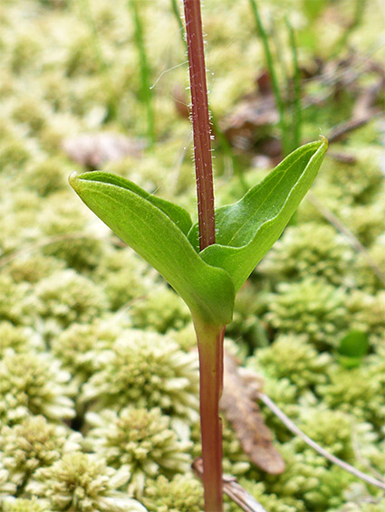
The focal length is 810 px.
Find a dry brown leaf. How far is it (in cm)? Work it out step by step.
Position in the image: (248, 417)
Endpoints: (225, 353), (271, 473)
Size in the image = sqrt((271 - 225)**2 + (473 - 353)**2) = 129 px
Real size ~ 1.6 cm
Depth = focal length * real size / size in the image = 810 * 1.6 / 129 = 10.0 cm
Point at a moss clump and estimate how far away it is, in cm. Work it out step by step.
Position in the image: (146, 376)
Endpoints: (95, 374), (197, 379)
Size in the image = sqrt((197 - 95)**2 + (379 - 374)**2) = 102 px
Real size ~ 1.3 cm
Depth = focal length * real size / size in the image = 810 * 1.3 / 102 = 10.3 cm
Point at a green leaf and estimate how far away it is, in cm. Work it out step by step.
Position in the image: (158, 241)
Endpoints: (73, 174), (231, 313)
Size in the image = sqrt((231 - 73)**2 + (313 - 174)**2) = 210 px
Real size ~ 2.0 cm
Depth = focal length * real size / size in the image = 810 * 2.0 / 210 = 7.7 cm
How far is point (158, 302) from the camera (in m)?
0.118
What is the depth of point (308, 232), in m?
0.130
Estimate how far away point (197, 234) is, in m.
0.082
